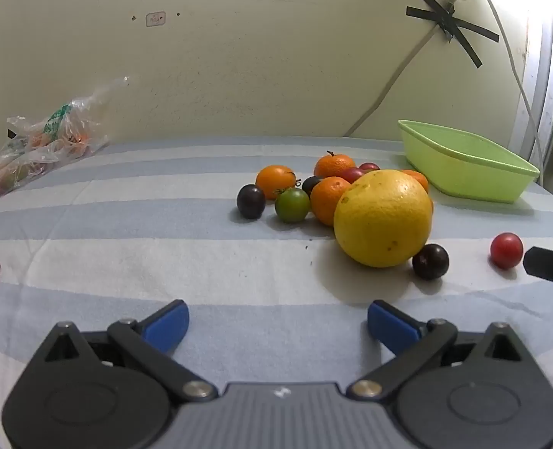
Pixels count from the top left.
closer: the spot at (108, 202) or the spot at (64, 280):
the spot at (64, 280)
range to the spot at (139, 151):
40.1 centimetres
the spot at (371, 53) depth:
40.9 centimetres
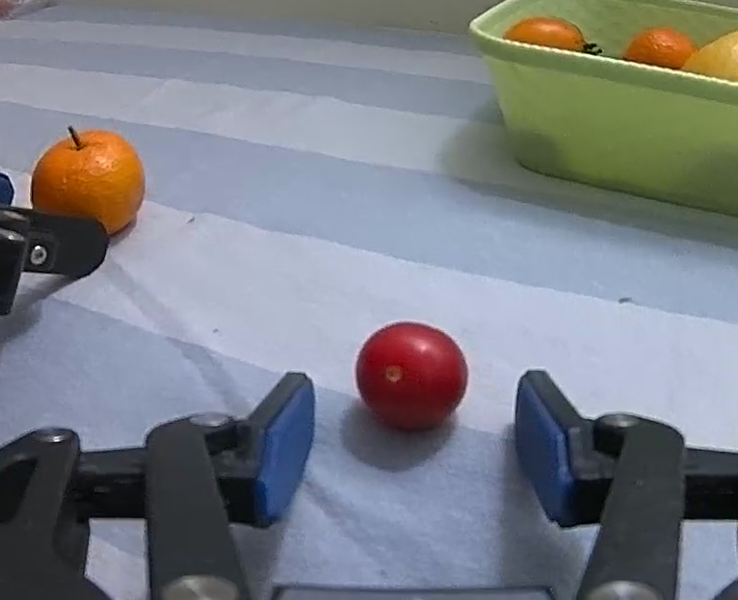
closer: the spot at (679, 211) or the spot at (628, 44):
the spot at (679, 211)
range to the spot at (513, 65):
24.3 centimetres
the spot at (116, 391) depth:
17.8 centimetres
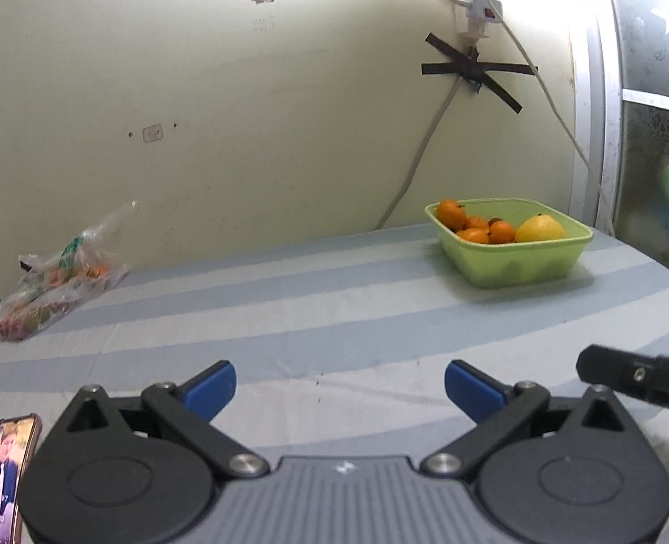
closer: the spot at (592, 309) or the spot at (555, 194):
the spot at (592, 309)
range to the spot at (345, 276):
39.3 centimetres
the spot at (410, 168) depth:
51.2 centimetres
